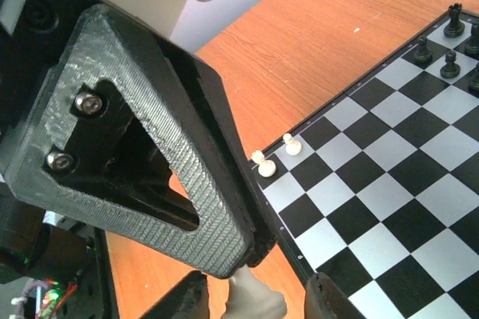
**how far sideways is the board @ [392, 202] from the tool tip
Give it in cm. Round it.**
right 10

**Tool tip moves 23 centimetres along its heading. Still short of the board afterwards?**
no

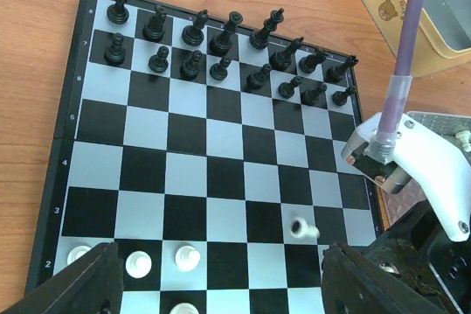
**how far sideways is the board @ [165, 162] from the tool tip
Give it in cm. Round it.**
left 4

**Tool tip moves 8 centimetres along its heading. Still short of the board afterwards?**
yes

